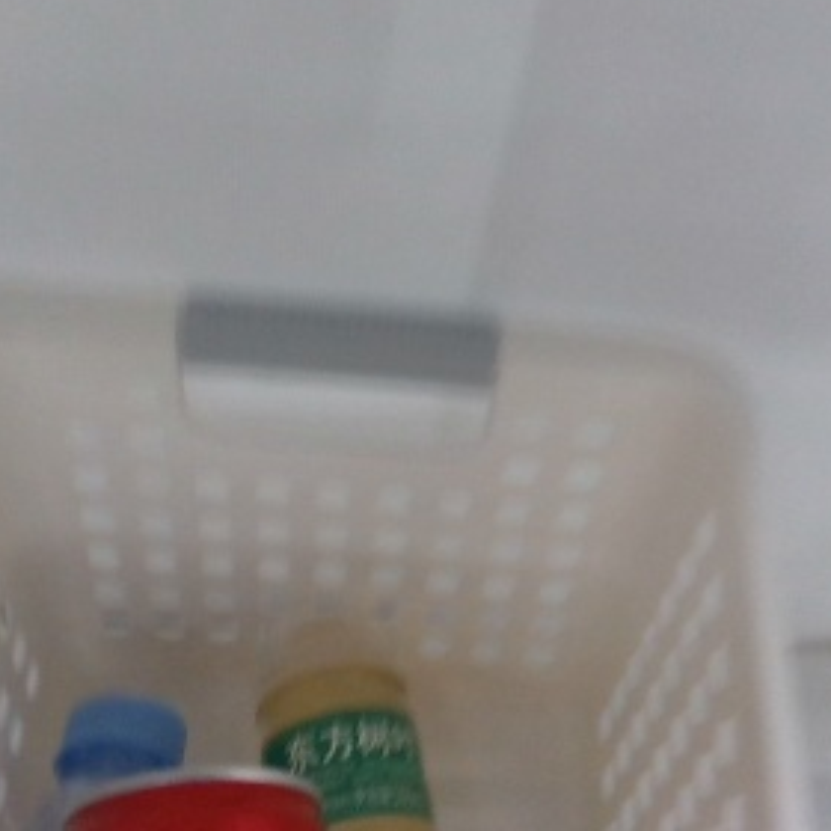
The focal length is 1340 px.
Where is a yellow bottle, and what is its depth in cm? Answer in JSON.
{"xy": [333, 710], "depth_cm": 36.0}
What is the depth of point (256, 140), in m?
0.260
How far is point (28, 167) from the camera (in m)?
0.270
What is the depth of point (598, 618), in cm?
36.5
